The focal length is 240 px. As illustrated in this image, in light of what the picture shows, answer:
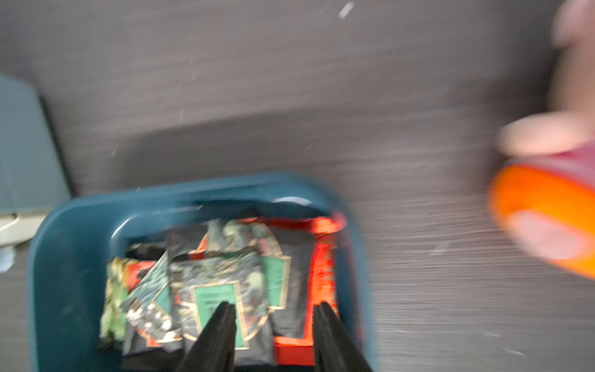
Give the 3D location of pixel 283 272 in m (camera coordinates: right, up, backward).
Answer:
(-0.012, -0.063, -0.189)

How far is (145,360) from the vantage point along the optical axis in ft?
0.662

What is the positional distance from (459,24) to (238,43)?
0.669 ft

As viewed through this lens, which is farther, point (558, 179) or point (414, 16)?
point (414, 16)

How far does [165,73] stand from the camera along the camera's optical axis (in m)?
0.234

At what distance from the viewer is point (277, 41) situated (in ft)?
0.746

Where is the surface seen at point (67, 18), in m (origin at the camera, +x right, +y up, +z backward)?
(-0.263, 0.179, -0.245)

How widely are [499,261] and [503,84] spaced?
14.0 cm

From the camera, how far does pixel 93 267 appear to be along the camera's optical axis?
20.8 centimetres

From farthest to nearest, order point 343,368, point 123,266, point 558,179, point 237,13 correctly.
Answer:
point 237,13
point 123,266
point 558,179
point 343,368

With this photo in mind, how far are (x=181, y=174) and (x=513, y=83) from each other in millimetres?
310

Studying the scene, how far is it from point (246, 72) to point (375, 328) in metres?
0.252

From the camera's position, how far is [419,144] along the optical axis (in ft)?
0.710

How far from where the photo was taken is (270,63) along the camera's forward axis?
0.746ft

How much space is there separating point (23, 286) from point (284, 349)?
0.296 meters

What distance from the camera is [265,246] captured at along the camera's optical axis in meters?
0.189

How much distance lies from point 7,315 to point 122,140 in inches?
8.86

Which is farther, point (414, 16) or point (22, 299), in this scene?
point (22, 299)

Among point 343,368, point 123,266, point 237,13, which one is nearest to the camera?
point 343,368

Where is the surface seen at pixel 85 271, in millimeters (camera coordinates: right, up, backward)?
(-191, -72, -201)

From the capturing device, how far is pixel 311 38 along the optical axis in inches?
8.86

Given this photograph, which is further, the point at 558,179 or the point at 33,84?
the point at 33,84

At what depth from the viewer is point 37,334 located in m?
0.165
